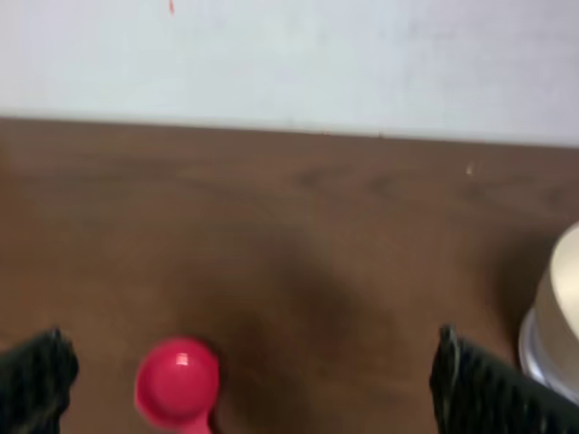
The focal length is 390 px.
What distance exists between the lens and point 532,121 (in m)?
0.53

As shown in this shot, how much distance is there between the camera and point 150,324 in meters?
0.36

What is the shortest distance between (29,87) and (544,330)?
667 mm

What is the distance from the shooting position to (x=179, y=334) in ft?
1.16

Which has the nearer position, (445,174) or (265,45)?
(265,45)

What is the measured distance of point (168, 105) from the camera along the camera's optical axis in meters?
0.55

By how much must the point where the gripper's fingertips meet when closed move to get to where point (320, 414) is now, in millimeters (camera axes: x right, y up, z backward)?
(33, -123, -218)

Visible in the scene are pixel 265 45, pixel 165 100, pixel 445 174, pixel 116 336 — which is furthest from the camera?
pixel 165 100

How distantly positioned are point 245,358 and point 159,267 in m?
0.14

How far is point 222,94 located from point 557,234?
0.43m

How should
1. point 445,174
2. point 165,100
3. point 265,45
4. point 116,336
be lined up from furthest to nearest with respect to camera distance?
point 165,100
point 445,174
point 265,45
point 116,336

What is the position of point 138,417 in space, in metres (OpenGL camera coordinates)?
(-0.122, -0.161, -0.303)

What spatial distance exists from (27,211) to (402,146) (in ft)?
1.59

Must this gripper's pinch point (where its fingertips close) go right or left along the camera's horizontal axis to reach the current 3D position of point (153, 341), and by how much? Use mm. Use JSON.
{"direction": "left", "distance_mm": 114}

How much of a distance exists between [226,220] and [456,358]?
374 mm

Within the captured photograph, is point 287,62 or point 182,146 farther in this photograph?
point 182,146

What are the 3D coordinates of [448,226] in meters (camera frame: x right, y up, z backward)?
(0.173, -0.010, -0.447)

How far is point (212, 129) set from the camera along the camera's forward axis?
1.828 ft

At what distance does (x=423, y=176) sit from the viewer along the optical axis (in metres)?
0.50

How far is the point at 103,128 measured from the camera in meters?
0.56

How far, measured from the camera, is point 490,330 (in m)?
0.37

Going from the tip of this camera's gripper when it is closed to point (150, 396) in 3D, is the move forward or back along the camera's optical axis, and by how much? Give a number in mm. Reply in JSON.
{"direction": "forward", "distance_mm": 204}

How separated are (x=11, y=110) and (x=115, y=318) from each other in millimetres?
429

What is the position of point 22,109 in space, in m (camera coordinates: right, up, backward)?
(-0.411, 0.167, -0.566)

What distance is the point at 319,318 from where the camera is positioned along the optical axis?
36.8 centimetres

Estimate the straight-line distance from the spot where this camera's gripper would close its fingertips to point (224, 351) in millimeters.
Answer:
267

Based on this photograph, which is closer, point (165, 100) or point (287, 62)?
point (287, 62)
